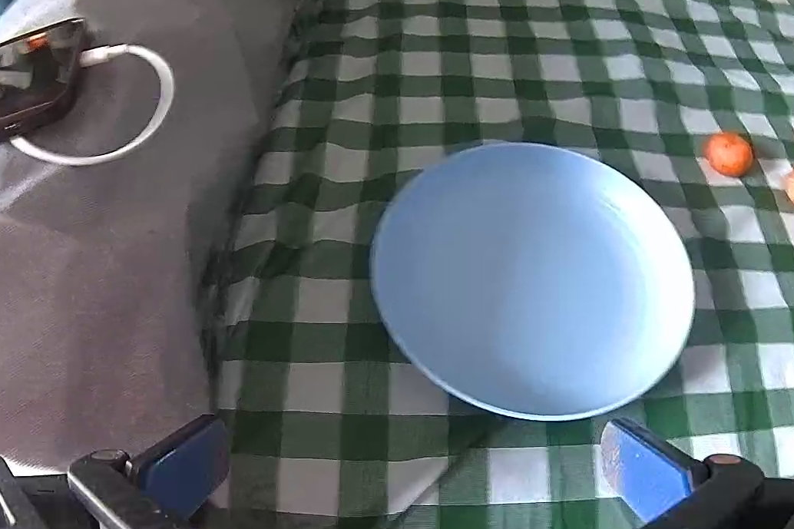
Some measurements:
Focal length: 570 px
Q1. If the camera turned toward the phone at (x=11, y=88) and badly overshot, from which edge of the view would the phone leave, left or right?
A1. Right.

Q2. With the least rotation, the arm should get the phone off the edge of the image. Should the camera yaw left or right?
A2. Right.

